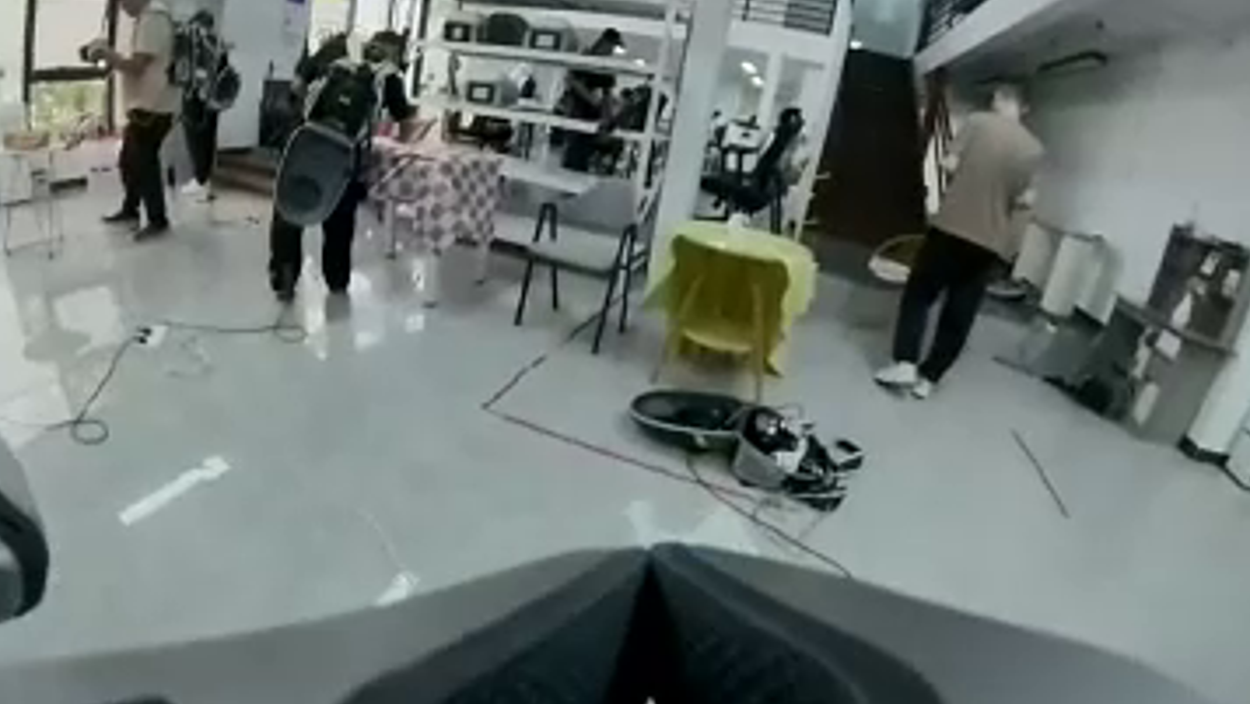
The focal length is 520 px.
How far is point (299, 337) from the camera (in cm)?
210.8
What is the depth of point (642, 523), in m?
1.530
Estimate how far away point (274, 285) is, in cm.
240.1
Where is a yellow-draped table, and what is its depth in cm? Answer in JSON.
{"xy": [733, 299], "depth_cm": 244.2}
